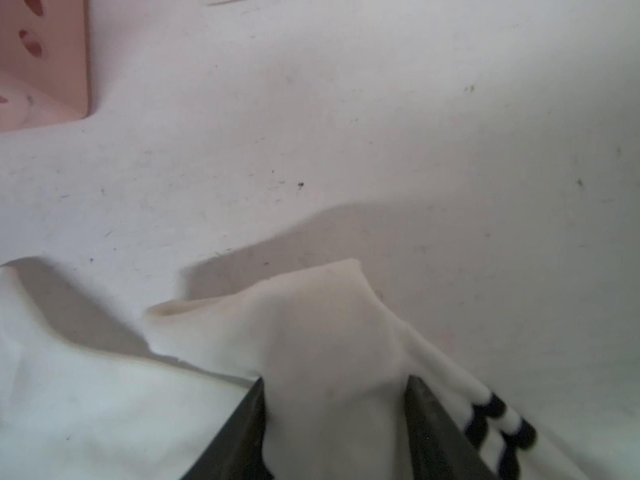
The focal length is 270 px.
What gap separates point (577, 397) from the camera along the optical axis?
0.09m

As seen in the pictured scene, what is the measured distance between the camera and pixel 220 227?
4.17 inches

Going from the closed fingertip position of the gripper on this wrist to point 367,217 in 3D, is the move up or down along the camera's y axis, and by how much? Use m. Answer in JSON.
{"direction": "up", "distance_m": 0.058}

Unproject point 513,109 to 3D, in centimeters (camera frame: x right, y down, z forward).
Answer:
(7.6, -4.7, 10.0)

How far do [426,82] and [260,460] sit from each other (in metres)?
0.14

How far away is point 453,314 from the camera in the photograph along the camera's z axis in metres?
0.10

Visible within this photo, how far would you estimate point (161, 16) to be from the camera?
114 mm

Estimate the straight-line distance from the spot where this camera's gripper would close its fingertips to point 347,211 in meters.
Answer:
0.06

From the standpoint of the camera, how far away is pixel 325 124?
10.5cm

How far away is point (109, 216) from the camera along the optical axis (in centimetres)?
11.0

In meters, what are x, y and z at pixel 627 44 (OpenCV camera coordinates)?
(0.121, -0.072, 0.097)

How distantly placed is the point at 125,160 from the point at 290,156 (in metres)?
0.07

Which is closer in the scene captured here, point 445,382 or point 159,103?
point 445,382

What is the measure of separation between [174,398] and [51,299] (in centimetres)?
5.9

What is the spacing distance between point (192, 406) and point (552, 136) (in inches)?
6.56

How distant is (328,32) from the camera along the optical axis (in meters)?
0.11

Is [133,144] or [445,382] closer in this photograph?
[445,382]

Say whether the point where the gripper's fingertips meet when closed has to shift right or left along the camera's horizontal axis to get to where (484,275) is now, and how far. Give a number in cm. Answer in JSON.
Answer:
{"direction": "right", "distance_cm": 5.5}

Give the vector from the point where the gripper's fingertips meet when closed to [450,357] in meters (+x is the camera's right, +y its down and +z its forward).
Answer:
(0.042, -0.009, 0.002)

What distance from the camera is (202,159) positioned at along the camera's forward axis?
108 mm

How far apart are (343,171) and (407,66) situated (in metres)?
0.05

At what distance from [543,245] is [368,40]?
101 millimetres

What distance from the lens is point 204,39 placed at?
112 millimetres

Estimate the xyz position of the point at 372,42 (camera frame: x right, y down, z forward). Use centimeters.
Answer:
(2.1, -7.4, 10.6)
